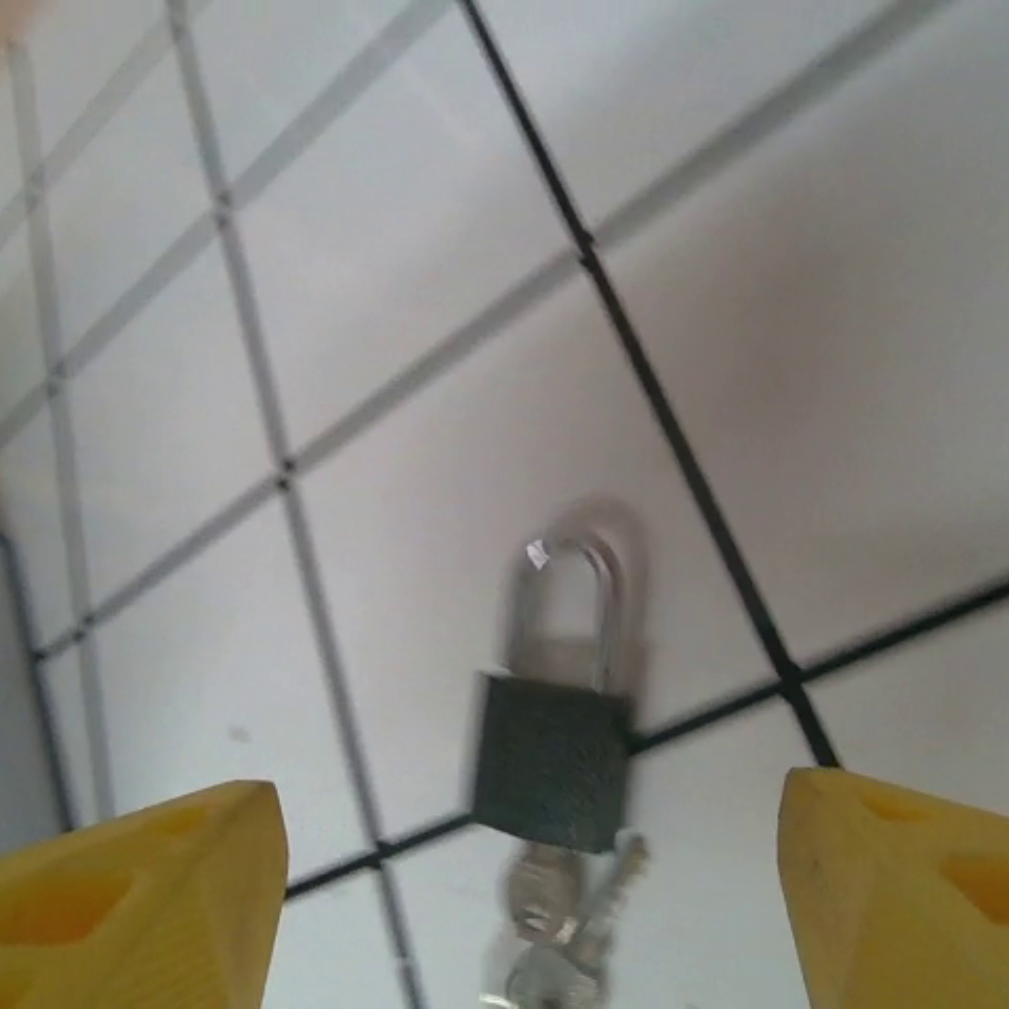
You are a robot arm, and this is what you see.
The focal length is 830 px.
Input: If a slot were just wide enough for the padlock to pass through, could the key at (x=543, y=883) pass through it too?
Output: yes
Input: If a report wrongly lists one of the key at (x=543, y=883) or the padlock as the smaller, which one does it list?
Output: the padlock
